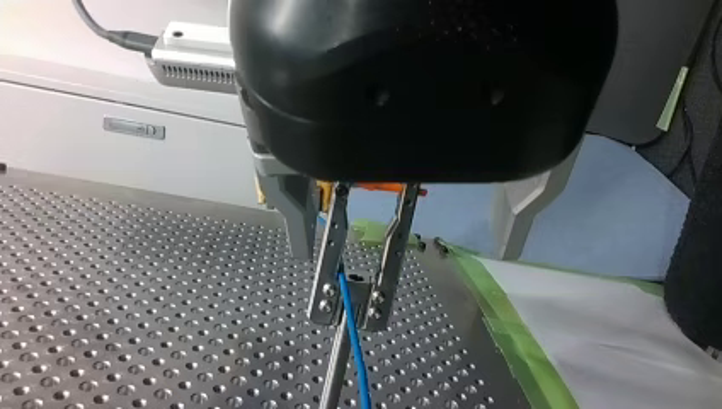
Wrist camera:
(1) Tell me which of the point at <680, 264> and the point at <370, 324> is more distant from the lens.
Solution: point at <680, 264>
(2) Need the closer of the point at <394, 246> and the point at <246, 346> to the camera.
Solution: point at <394, 246>
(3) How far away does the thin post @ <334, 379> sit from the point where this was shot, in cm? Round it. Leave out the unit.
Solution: 21
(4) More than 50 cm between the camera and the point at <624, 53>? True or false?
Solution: true
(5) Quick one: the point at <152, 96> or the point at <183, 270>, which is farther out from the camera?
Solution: point at <152, 96>
